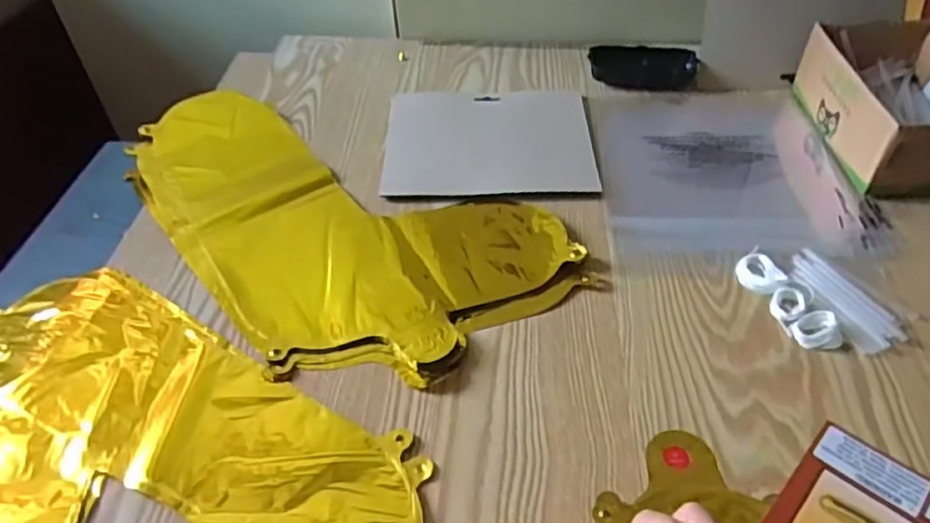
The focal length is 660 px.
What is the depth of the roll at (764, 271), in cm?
48.8
